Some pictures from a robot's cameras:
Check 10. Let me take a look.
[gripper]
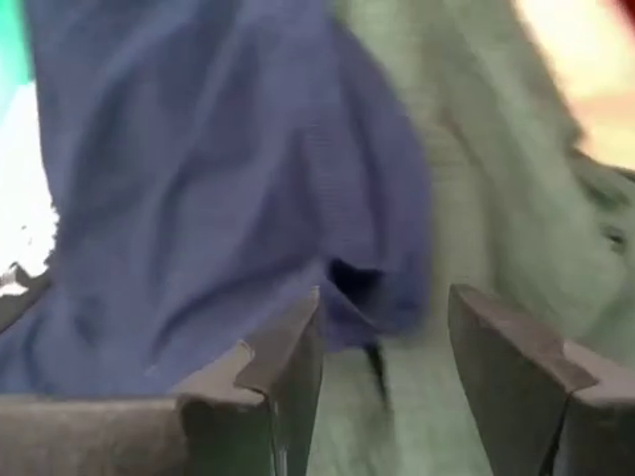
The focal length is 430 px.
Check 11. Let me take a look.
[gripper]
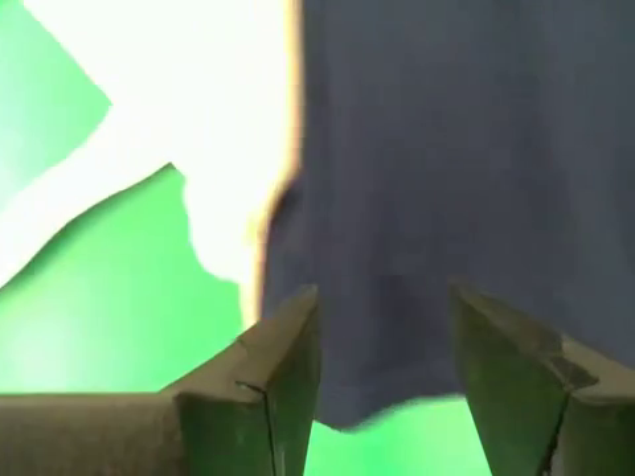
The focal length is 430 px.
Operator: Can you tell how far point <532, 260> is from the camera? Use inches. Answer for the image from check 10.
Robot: Looks like 5.4 in.
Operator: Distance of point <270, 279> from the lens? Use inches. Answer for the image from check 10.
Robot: 6.6 in, roughly.
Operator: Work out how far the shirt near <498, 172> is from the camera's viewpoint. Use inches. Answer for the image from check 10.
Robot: That's 5.8 in.
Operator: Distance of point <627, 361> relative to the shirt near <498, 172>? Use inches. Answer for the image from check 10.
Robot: About 2.8 in, straight-line.
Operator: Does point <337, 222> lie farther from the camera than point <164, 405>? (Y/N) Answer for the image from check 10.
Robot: Y
